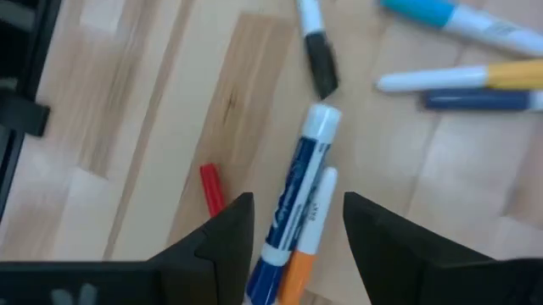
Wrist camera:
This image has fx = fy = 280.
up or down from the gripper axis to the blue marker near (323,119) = up
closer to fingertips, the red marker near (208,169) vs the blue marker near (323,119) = the blue marker
